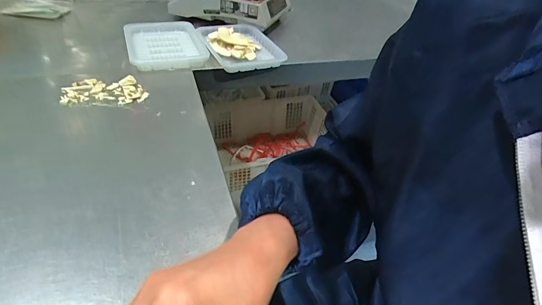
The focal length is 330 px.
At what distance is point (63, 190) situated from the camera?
36.3cm

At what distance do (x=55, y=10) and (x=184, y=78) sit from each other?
342mm

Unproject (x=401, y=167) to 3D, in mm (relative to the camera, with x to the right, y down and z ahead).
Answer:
(87, 10, 223)

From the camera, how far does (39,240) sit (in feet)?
1.03

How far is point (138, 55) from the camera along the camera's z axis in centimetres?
58.3

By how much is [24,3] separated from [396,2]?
1.07 m

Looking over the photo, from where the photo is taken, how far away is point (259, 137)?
4.585ft

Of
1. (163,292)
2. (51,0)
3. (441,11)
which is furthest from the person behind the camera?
(51,0)

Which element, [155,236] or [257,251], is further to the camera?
[155,236]

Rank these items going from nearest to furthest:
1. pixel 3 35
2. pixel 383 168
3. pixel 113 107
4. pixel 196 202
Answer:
pixel 383 168, pixel 196 202, pixel 113 107, pixel 3 35

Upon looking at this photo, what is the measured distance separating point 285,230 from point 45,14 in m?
0.71

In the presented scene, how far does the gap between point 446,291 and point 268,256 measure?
112mm

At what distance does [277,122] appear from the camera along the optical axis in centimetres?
140.2

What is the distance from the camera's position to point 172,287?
195 mm

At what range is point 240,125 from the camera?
1.36m

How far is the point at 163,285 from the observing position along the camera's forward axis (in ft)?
0.65

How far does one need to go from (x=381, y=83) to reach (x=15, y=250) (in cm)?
35.7

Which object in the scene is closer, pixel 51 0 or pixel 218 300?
pixel 218 300

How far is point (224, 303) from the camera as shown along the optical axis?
204mm

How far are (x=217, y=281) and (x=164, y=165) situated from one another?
0.24 m

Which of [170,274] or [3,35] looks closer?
[170,274]

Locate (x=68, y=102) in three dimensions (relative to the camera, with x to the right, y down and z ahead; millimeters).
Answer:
(-290, -71, 478)

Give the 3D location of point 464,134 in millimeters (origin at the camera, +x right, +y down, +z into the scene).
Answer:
(108, -10, 187)
